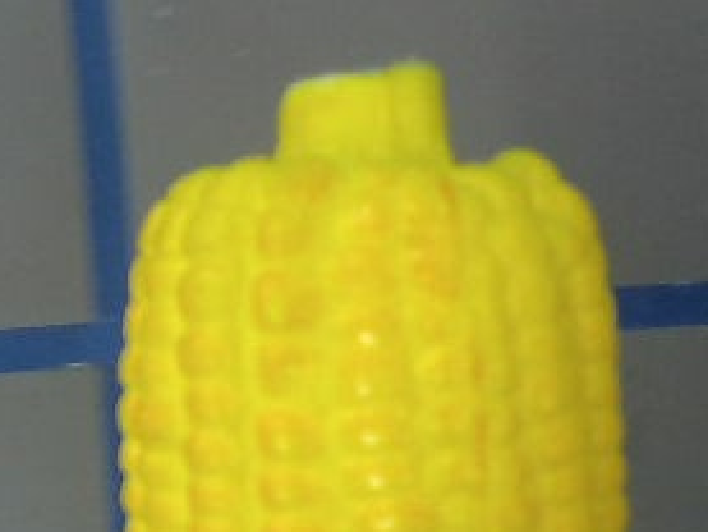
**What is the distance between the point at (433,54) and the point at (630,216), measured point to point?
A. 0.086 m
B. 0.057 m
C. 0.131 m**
B

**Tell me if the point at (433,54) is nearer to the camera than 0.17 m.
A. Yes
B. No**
B

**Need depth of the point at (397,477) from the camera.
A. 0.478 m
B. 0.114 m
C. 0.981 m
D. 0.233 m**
B

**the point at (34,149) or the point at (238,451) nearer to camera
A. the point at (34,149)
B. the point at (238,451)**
B

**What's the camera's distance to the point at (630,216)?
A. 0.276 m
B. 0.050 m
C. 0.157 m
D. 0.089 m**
A

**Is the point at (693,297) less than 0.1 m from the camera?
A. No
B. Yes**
A

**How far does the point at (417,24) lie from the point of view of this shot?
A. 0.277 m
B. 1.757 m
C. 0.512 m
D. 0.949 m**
A

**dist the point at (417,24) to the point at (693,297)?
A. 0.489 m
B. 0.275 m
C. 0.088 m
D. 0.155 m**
C

